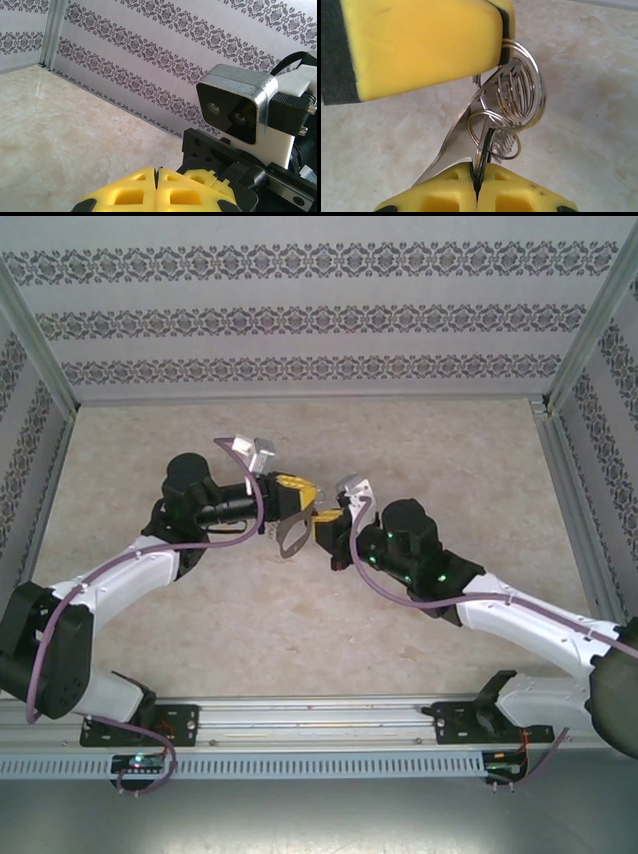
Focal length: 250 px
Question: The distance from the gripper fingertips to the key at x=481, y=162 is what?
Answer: 0.8 cm.

